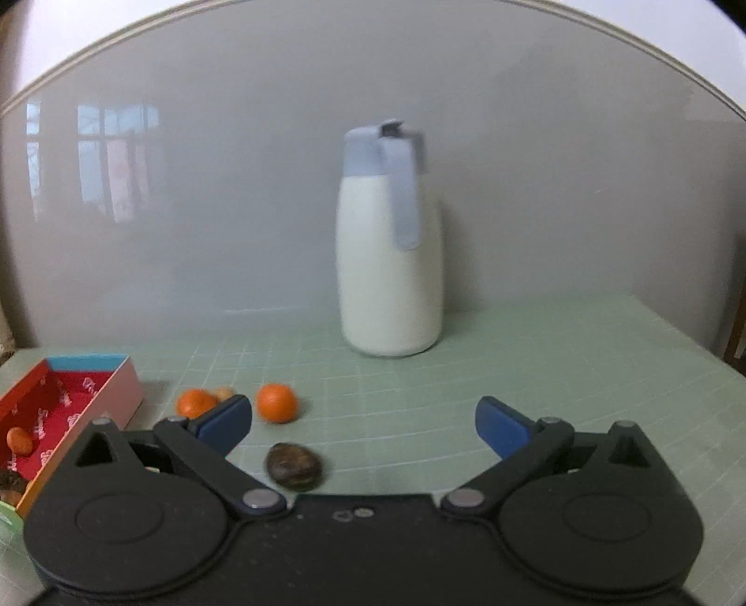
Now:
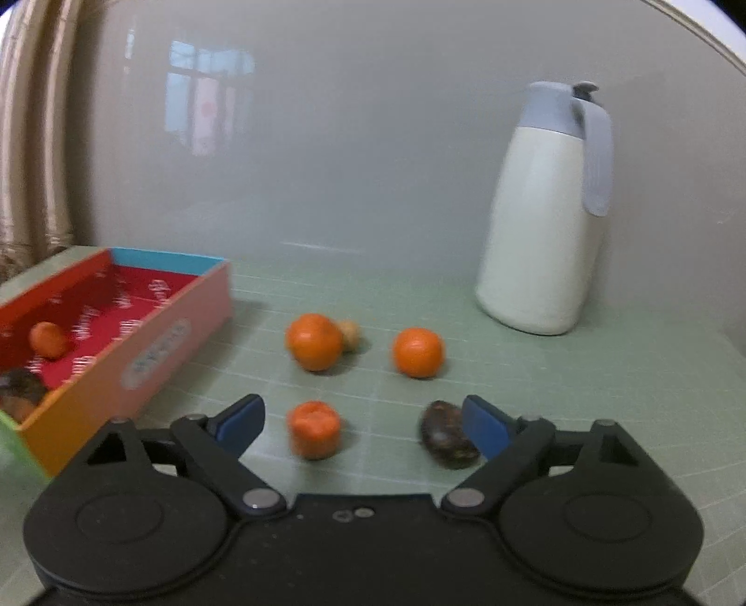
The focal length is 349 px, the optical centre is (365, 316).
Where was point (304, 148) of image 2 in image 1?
[180, 234]
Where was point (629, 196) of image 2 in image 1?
[485, 198]
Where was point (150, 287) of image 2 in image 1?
[83, 384]
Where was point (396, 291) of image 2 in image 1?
[276, 344]
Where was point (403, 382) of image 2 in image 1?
[270, 428]
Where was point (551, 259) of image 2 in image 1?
[390, 292]
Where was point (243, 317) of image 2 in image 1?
[153, 396]
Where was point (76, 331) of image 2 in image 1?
[37, 432]
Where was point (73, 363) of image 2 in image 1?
[41, 458]
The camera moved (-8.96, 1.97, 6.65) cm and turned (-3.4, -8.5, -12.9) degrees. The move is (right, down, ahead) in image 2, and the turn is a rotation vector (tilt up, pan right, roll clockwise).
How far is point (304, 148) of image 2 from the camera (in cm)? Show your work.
Match in image 1: (180, 234)
Lens distortion: too large to triangulate
Depth by eye ~ 41.8 cm
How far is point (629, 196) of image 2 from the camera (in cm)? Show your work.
Match in image 1: (485, 198)
Lens distortion: too large to triangulate
Depth by eye ~ 36.0 cm
